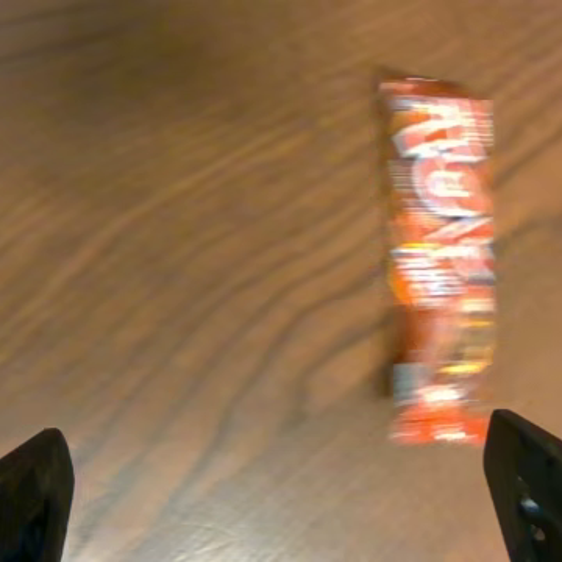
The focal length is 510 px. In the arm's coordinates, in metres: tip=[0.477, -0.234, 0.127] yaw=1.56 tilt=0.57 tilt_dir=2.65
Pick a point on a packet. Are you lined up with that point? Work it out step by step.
Packet: pixel (441, 135)
Where the gripper would land: (177, 378)
Gap right in the image ≈ 0.133 m
Gap up in the image ≈ 0.122 m
Image right, in the arm's axes = (cos(yaw), sin(yaw)) = (cos(1.56), sin(1.56)) = (0.011, 1.000)
Image up, in the arm's axes = (-sin(yaw), cos(yaw)) = (-1.000, 0.011)
Move = gap right · image right + gap up · image up = 0.133 · (0.011, 1.000) + 0.122 · (-1.000, 0.011) = (-0.121, 0.134) m
Goal = tip + move = (0.477, -0.234) + (-0.121, 0.134) = (0.356, -0.100) m
Length of the move = √((-0.121)² + 0.134²) = 0.181 m
Lined up (within 0.02 m)? 0.181 ≥ 0.02, so no
